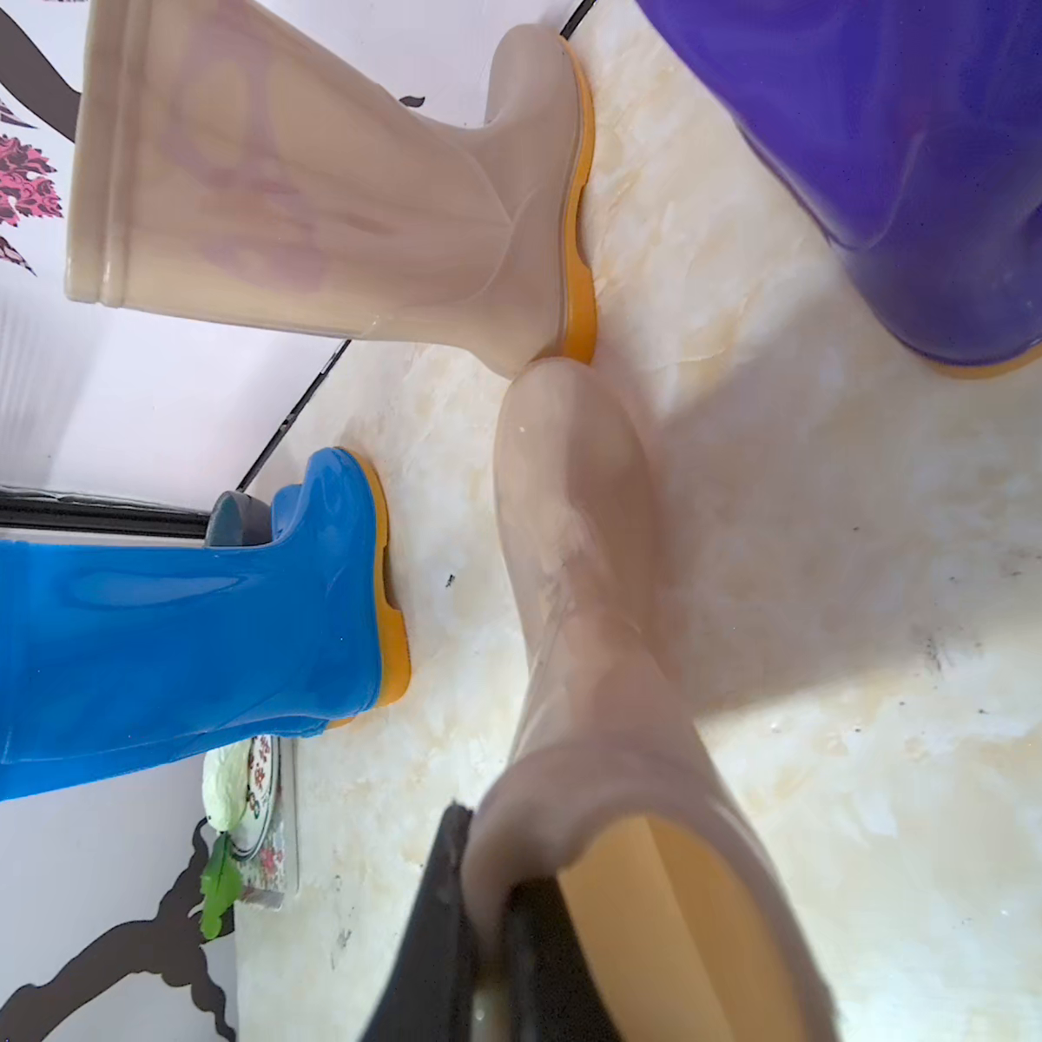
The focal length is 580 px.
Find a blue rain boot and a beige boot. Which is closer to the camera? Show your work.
Blue rain boot: at (158, 653), depth ≈ 37.1 cm
Beige boot: at (273, 201), depth ≈ 25.1 cm
Compare the depths: 25.1 < 37.1
Answer: beige boot
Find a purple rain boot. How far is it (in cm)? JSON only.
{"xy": [927, 117], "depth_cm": 12.2}
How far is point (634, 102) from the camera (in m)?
0.368
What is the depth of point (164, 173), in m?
0.227
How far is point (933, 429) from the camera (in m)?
0.236
